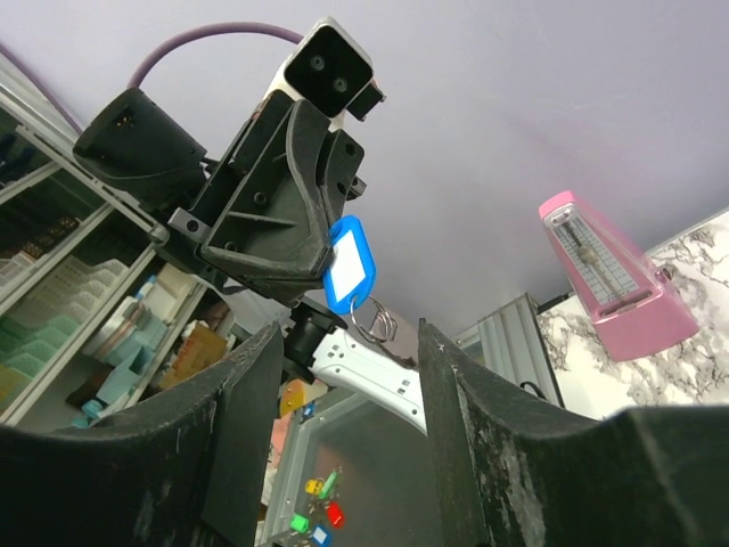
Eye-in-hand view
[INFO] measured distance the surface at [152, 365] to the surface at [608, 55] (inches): 84
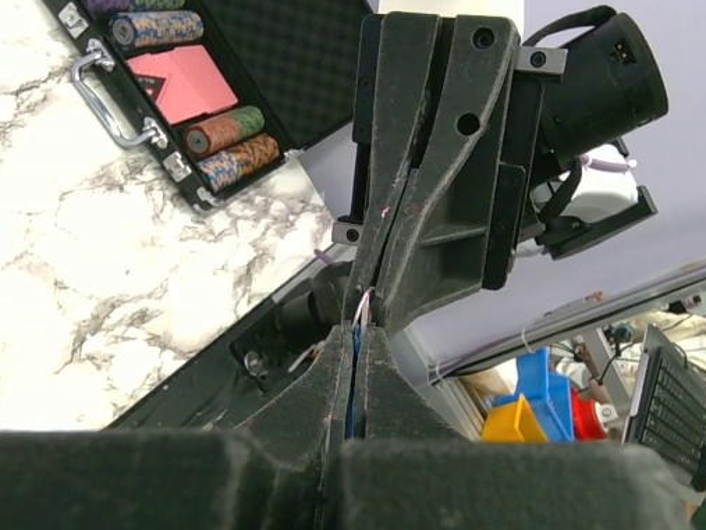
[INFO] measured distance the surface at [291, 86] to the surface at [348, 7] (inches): 5
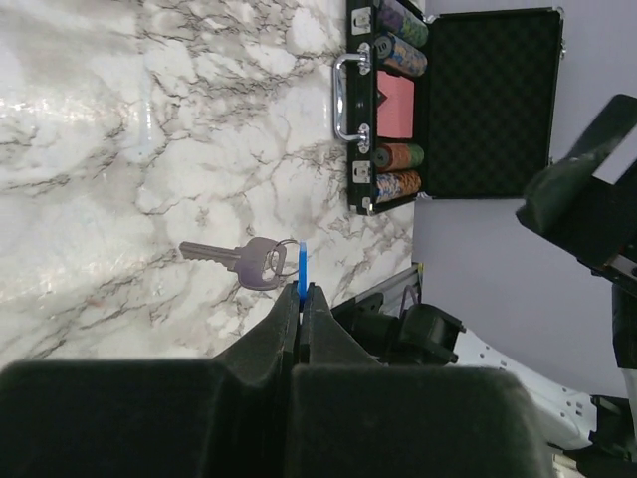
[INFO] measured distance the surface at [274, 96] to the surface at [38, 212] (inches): 9
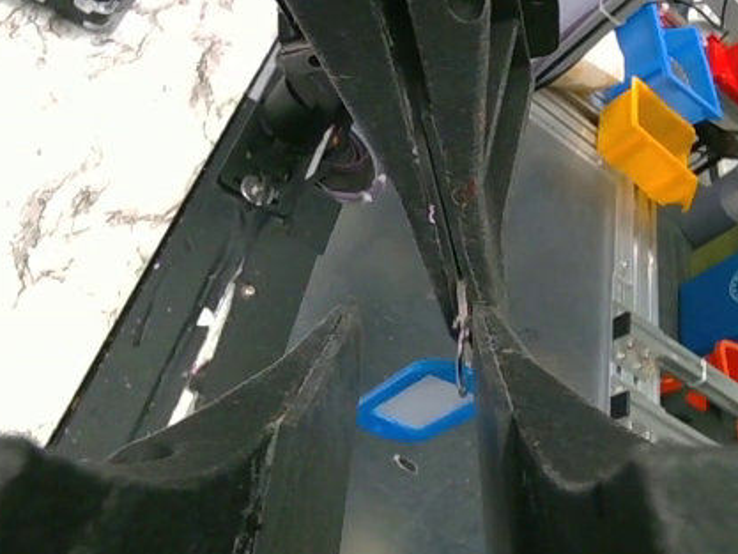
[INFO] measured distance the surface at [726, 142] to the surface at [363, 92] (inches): 69
